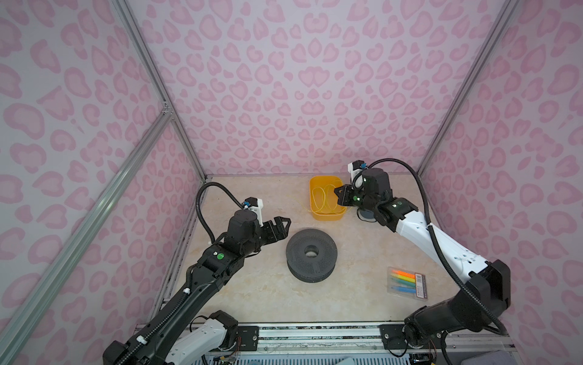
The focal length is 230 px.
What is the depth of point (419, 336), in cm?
65.0
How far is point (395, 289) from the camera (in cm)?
84.5
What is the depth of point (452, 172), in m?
1.03
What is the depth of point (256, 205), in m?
0.68
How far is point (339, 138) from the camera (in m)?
1.10
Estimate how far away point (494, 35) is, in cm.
75.2
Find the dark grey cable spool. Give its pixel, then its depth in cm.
(311, 258), 86.2 cm
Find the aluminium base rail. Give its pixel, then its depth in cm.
(337, 335), 76.3 cm
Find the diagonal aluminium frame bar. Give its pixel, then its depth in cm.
(69, 246), 53.7 cm
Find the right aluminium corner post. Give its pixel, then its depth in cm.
(509, 7), 70.0 cm
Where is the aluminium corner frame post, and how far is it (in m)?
(145, 55), 0.787 m
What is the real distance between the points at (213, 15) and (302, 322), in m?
1.07
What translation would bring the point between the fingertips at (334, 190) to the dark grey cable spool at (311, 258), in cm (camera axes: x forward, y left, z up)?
5.5, 8.0, -25.6
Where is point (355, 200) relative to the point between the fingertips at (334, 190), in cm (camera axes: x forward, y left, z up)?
-11.8, -4.5, -3.3
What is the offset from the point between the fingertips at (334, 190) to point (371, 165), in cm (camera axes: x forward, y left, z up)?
-10.9, -9.7, 7.5
